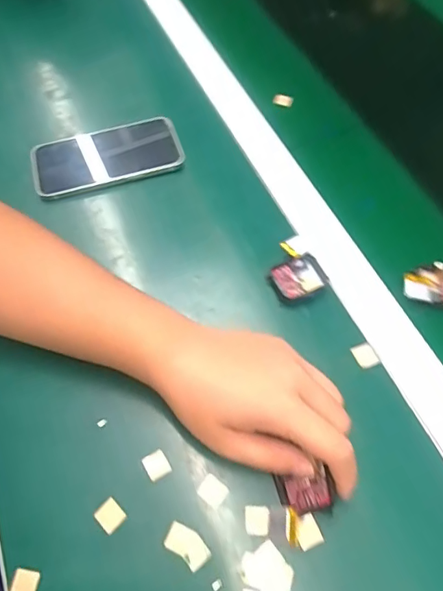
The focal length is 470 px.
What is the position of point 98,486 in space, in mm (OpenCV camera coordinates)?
(-85, 130, 328)

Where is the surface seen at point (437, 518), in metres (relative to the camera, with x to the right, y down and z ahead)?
(0.141, 0.145, 0.324)

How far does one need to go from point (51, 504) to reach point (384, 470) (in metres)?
0.229

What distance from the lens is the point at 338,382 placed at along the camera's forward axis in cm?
37.1

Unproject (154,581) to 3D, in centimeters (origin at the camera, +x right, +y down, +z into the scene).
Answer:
(-4.3, 17.8, 30.5)

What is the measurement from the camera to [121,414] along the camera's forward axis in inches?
13.76

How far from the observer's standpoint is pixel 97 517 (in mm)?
320

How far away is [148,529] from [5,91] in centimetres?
80.6

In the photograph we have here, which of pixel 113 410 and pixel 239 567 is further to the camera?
pixel 113 410

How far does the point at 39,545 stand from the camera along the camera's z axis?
311 millimetres

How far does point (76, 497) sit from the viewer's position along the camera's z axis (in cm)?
32.4

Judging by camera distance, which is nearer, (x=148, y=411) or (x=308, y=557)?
(x=308, y=557)

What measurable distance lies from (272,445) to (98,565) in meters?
0.134

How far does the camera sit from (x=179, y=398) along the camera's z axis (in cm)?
31.1

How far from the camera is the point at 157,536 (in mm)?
316

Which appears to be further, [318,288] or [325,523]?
[318,288]

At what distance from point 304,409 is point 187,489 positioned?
4.04 inches

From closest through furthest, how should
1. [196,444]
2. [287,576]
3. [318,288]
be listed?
[287,576] < [196,444] < [318,288]

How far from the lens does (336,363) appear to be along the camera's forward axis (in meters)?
0.377

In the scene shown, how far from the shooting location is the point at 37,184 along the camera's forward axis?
1.492ft

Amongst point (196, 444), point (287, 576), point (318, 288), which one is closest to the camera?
point (287, 576)

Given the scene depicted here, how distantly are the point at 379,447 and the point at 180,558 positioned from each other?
0.155m

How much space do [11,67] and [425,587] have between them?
87.9 centimetres
